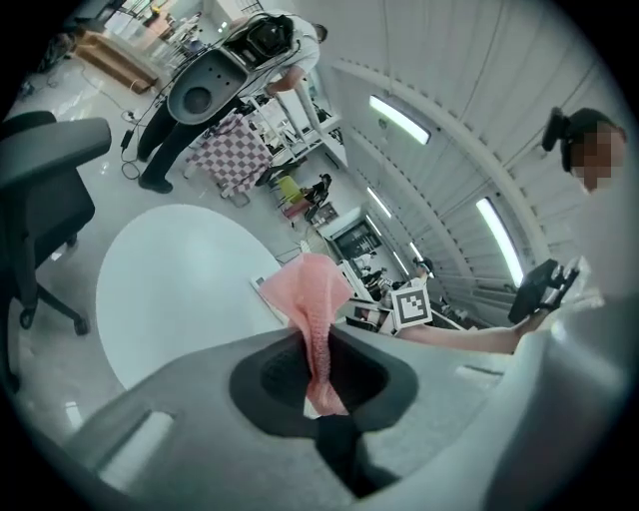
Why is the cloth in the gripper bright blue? It's pink, not blue.
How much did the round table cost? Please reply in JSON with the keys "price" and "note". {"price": null, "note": "The photo can't show what the table cost."}
Does the camera see the cloth at <318, 294> at a greater distance than the spot at pixel <440, 185>? True or false? false
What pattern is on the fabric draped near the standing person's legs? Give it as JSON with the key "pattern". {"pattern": "checkered"}
depth of the spot at pixel <364, 236> 4.52 m
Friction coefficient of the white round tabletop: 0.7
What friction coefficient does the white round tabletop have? The white round tabletop has a friction coefficient of 0.7.
